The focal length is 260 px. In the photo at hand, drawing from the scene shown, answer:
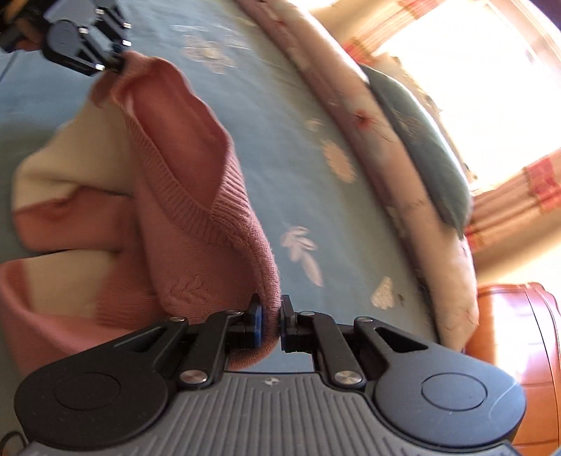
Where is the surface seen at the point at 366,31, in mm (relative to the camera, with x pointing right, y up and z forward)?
(879, 1970, 1743)

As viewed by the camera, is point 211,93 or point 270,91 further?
point 270,91

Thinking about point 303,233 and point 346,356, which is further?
point 303,233

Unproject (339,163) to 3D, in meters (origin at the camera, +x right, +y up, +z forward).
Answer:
(0.191, 0.224, 0.712)

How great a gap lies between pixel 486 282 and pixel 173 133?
1768 millimetres

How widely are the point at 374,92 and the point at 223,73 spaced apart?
22.56 inches

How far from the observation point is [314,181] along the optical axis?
0.574 m

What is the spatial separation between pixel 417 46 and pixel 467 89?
645 mm

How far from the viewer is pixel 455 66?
153.8 centimetres

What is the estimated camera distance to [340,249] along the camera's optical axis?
21.01 inches

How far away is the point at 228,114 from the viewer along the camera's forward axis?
1.537 ft

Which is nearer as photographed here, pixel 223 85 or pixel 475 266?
pixel 223 85

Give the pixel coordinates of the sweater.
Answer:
(168,168)

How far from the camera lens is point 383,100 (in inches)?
30.47

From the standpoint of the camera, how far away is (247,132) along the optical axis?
48.4 centimetres

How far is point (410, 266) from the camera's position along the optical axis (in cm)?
79.0

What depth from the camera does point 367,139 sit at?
771 mm

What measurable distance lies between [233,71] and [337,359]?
684 millimetres
